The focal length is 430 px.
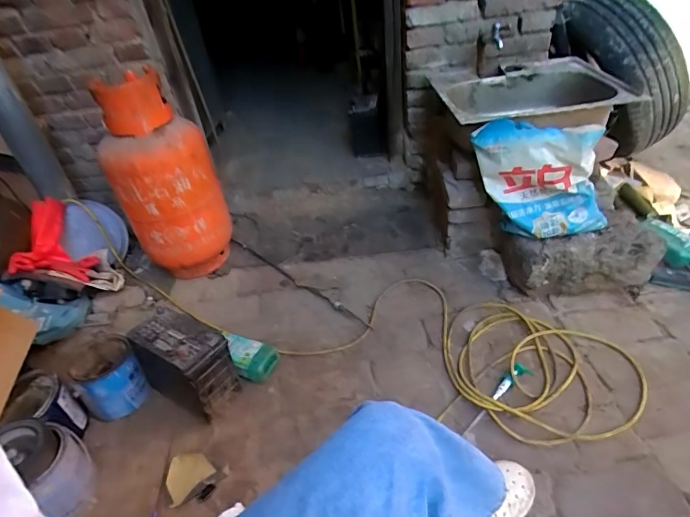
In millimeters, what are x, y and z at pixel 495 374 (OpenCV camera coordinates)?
(374, 288, 1060)

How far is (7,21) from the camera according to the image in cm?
150.1

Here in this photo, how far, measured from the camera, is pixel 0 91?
1.358 m

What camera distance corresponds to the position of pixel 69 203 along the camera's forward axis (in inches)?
60.15

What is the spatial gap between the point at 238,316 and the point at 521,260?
2.818ft

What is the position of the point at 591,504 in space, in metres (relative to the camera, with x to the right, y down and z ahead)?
(0.465, 0.464, 0.807)

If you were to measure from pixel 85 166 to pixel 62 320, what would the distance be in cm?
70.9

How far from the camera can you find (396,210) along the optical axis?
5.593 ft

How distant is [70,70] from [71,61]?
0.040m

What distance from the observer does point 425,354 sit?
44.59 inches

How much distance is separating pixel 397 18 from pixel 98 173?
1288 millimetres

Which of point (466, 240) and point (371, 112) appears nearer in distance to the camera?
point (466, 240)

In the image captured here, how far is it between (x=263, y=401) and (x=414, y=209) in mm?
897

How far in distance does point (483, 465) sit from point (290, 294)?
86.0 centimetres

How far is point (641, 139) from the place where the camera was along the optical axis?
1499mm

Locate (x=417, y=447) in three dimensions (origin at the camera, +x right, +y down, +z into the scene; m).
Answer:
(0.080, 0.208, 0.472)

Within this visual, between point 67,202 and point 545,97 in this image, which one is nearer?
point 545,97

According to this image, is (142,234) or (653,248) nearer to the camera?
(653,248)

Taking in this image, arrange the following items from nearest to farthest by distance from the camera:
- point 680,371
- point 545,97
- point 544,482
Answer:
point 544,482 < point 680,371 < point 545,97

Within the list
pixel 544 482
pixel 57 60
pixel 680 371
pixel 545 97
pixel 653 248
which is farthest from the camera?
pixel 57 60

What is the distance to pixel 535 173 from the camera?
1.104 metres

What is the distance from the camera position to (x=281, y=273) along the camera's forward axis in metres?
1.463

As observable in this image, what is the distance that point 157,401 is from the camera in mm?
1114
